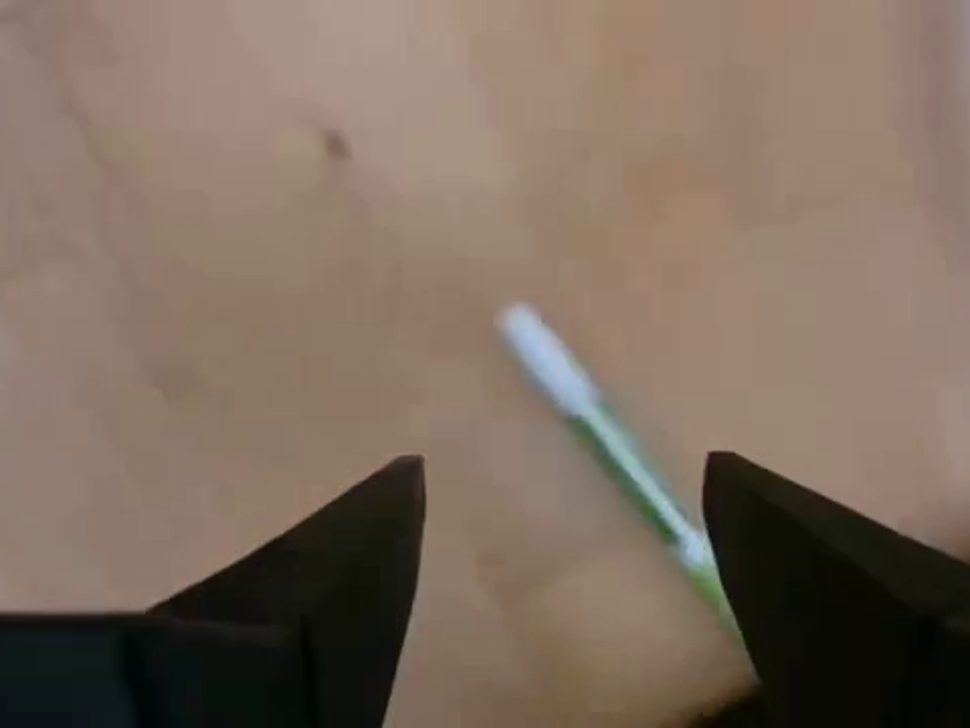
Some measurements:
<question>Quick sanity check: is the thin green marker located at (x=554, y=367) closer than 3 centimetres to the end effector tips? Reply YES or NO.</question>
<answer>NO</answer>
